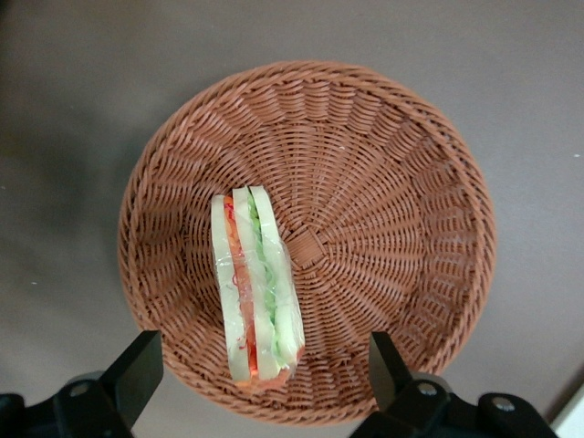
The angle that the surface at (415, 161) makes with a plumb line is 29 deg.
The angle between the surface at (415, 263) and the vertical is 88 deg.
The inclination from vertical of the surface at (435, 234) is 35 deg.
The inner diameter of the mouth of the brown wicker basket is 0.28 m.
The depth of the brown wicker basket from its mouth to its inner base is 0.04 m.
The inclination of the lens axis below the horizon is 81 deg.
